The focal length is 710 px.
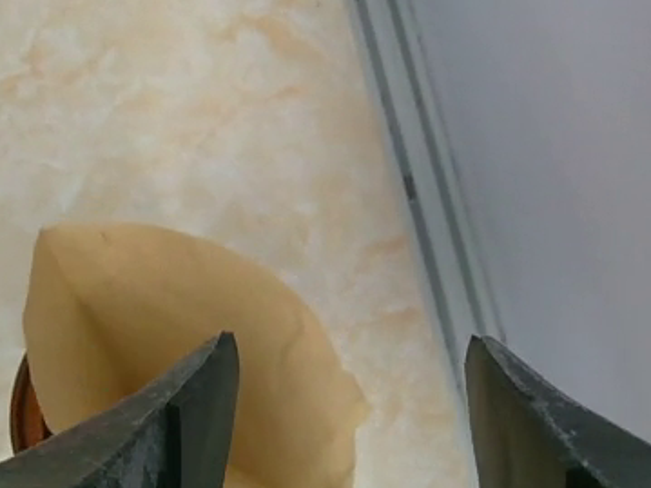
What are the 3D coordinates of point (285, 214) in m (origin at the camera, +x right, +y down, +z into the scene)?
(-0.027, -0.020, 0.497)

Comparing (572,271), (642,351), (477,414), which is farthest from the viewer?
(572,271)

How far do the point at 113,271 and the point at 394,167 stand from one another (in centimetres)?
31.4

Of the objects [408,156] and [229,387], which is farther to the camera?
[408,156]

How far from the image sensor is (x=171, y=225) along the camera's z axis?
1.571 feet

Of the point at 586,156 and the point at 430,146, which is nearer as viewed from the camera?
the point at 586,156

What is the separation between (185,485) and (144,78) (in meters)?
0.429

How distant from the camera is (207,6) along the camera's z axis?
0.515 meters

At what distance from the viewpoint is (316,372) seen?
0.800 ft

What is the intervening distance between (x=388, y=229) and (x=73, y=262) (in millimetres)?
303

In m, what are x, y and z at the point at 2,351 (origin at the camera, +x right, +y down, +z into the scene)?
(-0.196, 0.065, 0.443)

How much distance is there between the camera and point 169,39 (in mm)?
504

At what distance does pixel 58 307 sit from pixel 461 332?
34.0 cm

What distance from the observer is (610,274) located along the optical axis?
0.398 metres

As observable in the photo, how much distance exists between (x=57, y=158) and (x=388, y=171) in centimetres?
22.6

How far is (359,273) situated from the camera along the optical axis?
1.643 feet

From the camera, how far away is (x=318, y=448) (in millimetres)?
244

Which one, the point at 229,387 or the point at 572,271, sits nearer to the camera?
the point at 229,387

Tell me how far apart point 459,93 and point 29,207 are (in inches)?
12.12

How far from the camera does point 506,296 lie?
515 mm

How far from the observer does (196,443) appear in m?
0.112

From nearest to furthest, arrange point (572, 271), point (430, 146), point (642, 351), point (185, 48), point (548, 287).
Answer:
point (642, 351) → point (572, 271) → point (548, 287) → point (185, 48) → point (430, 146)

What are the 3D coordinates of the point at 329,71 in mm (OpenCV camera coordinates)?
(3, -127, 525)
